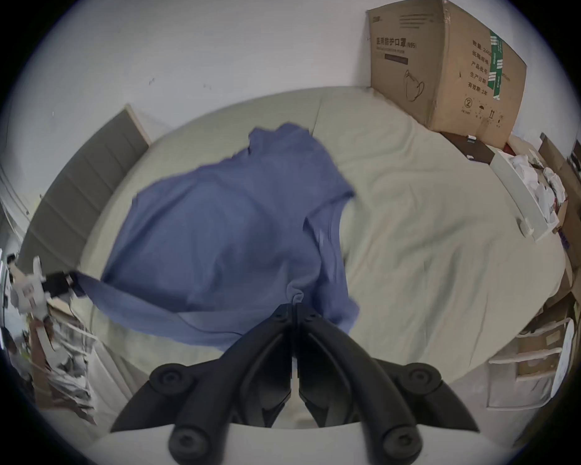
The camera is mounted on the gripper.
3D dist point column 338, row 162 to point column 204, row 295: 345 millimetres
3D dist point column 371, row 328 to point column 315, row 187: 223 millimetres
3D dist point column 272, row 120 to point column 254, row 250: 497 millimetres
foreground pick, point column 213, row 321 vs point column 254, row 250: Point column 213, row 321
